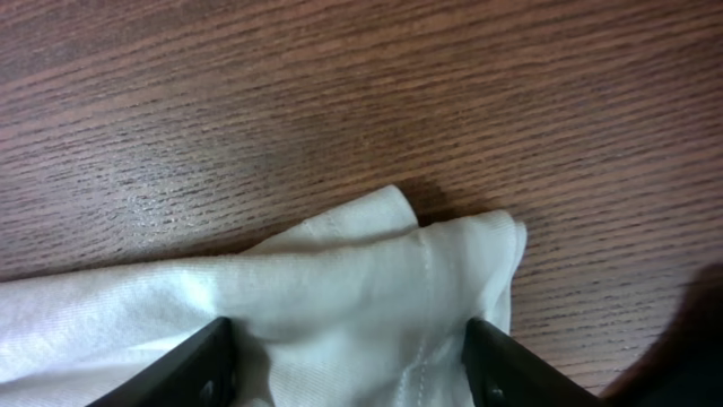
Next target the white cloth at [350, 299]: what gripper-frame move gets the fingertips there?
0.1 inches left; 0.4 inches up; 0.0 inches forward
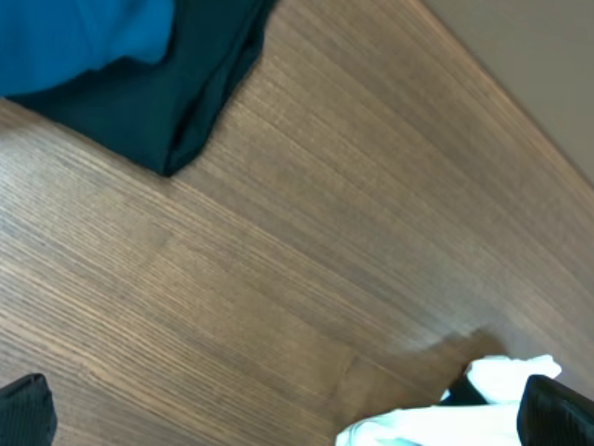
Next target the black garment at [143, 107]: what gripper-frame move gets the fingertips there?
3.2 inches left; 0.6 inches up; 7.7 inches forward
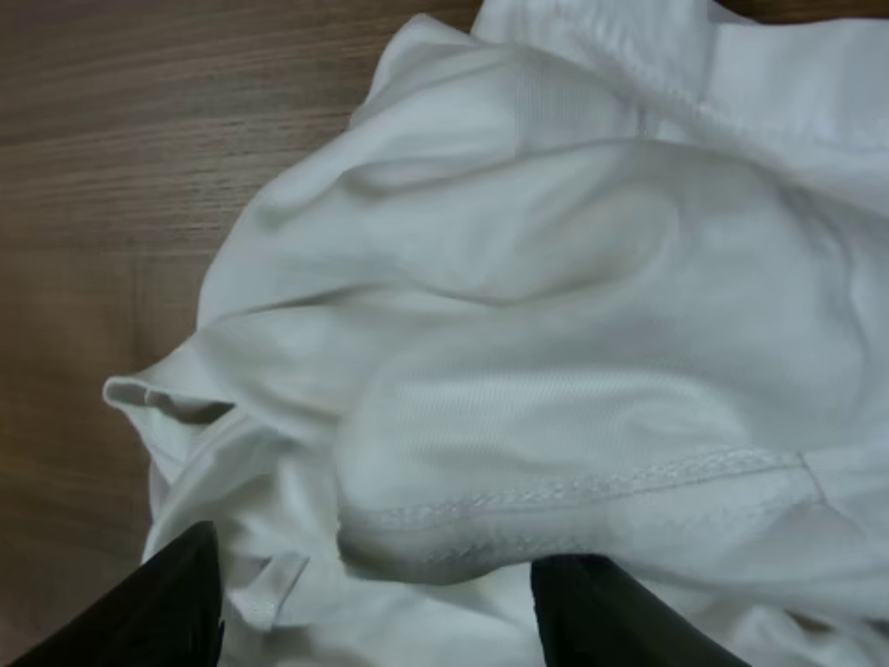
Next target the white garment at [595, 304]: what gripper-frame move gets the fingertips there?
1.3 inches right; 1.4 inches up; 0.7 inches forward
